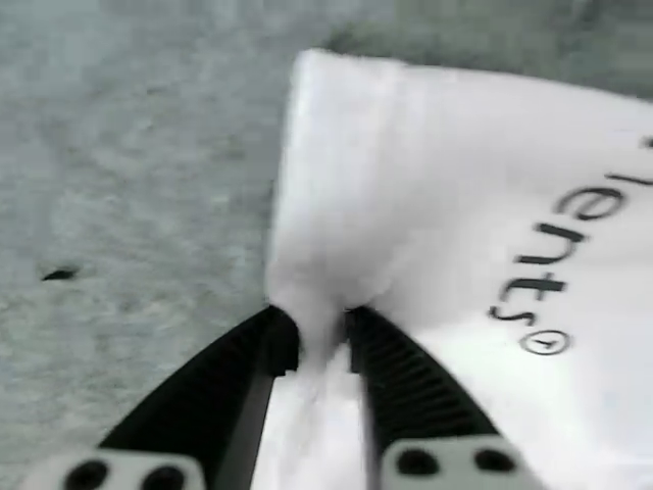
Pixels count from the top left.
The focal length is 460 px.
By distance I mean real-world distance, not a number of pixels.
(1) How long would a straight line from point x=433, y=261 to point x=286, y=341 be?
Solution: 4.4 centimetres.
(2) Tell me how far into the scene point x=433, y=261 sits, measured from the camera.
Solution: 12.2 centimetres.
(3) How far back from the lens is point x=286, y=341?
Solution: 12.1 centimetres.
(4) Give me the depth of point x=377, y=351.
Solution: 10.6 centimetres.
(5) What depth would a depth sensor at the camera report for point x=535, y=337?
Solution: 13.0 centimetres.
(6) In terms of depth, which comes first from the camera: point x=440, y=400 or point x=417, y=327?
Solution: Point x=440, y=400.
(7) What's the length of the vector from point x=535, y=337 to point x=391, y=326?
Solution: 4.5 centimetres.
(8) How much is the distance from point x=417, y=327 to point x=377, y=351?
Solution: 3.0 centimetres.
